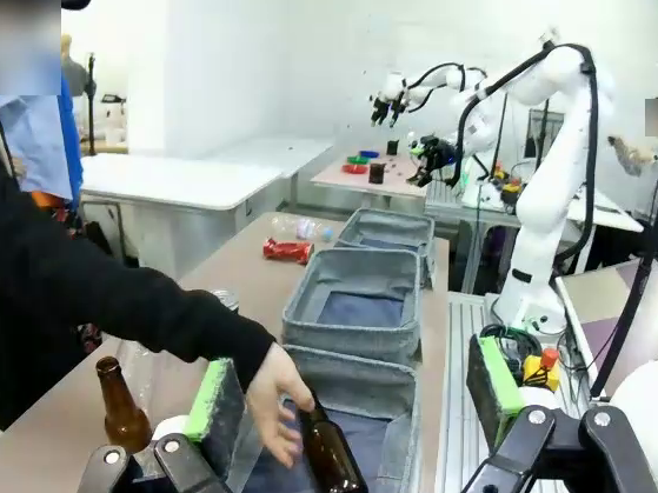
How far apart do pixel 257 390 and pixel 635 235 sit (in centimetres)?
229.4

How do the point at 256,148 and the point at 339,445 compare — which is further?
the point at 256,148

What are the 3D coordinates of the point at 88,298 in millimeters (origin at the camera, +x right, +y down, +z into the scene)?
(-260, 56, 410)

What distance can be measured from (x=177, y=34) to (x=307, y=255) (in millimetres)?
1809

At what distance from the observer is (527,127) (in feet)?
9.27

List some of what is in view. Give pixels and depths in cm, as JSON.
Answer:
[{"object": "white wall", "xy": [310, 40], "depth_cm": 358.7}]

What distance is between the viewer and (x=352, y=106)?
147.09 inches

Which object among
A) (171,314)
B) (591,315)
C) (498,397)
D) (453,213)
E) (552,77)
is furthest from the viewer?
(453,213)

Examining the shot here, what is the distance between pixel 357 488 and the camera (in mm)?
418

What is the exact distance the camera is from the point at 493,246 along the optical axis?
2569mm

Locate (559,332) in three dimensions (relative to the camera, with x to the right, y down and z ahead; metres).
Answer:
(0.604, 0.226, 0.993)

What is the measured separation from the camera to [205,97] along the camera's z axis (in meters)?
2.57

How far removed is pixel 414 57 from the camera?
343.9 cm

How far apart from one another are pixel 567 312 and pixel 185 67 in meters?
2.31

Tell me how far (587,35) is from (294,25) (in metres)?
2.66

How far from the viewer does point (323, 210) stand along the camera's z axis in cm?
398.4

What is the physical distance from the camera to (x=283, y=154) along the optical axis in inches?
105.61

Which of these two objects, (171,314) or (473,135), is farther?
(473,135)
